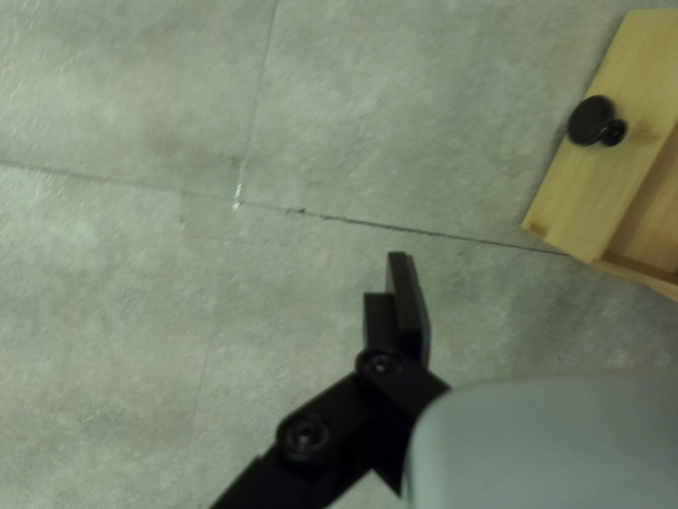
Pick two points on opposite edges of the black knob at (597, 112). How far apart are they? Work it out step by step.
Real size ≈ 2.7 cm
Edges: (597, 95), (597, 141)
Size in the image = 141 - 95 = 46 px
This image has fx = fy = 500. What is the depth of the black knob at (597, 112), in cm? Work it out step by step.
Depth = focal length * real size / size in the image = 500 * 2.7 / 46 = 29.3 cm
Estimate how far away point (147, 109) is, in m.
0.257
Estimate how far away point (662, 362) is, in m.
0.503
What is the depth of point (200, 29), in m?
0.251
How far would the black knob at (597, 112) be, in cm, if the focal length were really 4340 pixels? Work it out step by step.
Depth = focal length * real size / size in the image = 4340 * 2.7 / 46 = 254.7 cm
